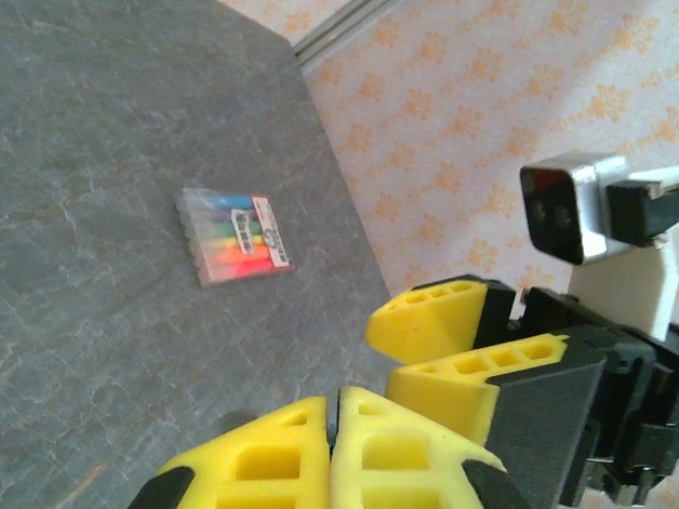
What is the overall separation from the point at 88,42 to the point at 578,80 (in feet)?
2.094

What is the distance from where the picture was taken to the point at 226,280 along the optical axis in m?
0.415

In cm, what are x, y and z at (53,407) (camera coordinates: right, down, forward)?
(-18.4, 9.9, 26.7)

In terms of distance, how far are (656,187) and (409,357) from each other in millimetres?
125

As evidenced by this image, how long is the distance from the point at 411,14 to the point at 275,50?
243mm

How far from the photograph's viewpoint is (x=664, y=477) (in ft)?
0.494

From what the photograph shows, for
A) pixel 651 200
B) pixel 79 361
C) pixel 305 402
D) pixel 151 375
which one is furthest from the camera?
pixel 151 375

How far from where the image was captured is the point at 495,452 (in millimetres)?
136

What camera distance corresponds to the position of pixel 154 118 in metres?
0.431

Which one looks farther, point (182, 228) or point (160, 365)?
point (182, 228)

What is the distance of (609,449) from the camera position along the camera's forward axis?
150mm

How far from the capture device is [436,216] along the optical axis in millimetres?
749

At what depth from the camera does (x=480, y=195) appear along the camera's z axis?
71.1cm

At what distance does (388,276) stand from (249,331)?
41.3 centimetres

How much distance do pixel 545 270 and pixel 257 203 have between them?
468 mm

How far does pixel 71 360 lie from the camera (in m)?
0.286

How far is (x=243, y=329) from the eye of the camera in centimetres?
43.0

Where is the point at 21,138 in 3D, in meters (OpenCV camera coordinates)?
(-0.238, -0.086, 0.312)

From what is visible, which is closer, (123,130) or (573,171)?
(573,171)

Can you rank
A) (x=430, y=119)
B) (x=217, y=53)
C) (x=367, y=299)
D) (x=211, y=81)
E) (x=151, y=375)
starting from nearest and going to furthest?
(x=151, y=375) < (x=211, y=81) < (x=217, y=53) < (x=367, y=299) < (x=430, y=119)

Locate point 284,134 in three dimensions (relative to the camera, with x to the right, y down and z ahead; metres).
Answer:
(-0.082, -0.181, 0.641)

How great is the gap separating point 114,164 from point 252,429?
0.367 metres

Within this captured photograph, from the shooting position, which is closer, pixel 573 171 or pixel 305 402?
pixel 305 402
